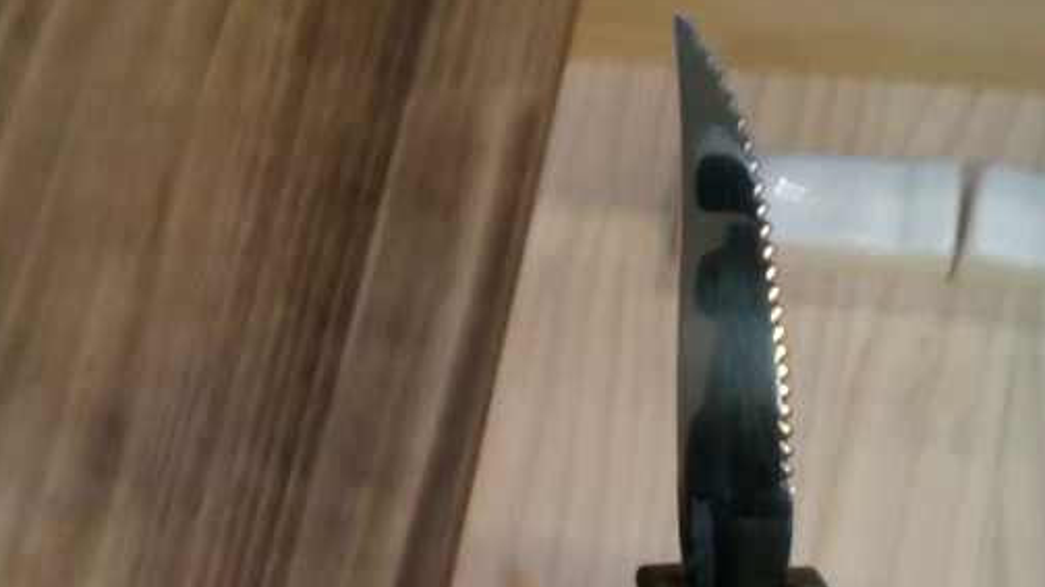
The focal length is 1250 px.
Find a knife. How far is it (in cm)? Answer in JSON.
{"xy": [735, 415], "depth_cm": 16.1}
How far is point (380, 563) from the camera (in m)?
0.39
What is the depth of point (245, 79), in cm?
46.4
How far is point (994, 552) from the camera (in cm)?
47.5
